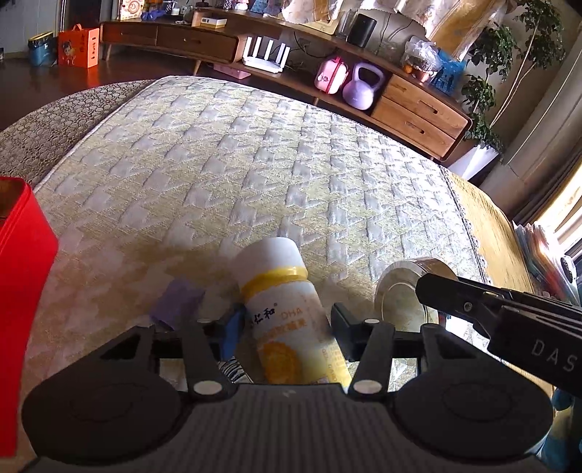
The z-distance from the camera to the point at column 270, row 36 is 1273 millimetres.
The actual distance between the quilted mattress at column 255, row 175 and the point at column 237, row 76 is close to 1658 millimetres.
Straight-line distance, the purple scrap at column 178, row 302 to the tin at column 404, row 295: 145 millimetres.
Looking through the camera, the tin at column 404, row 295 is about 169 millimetres away.
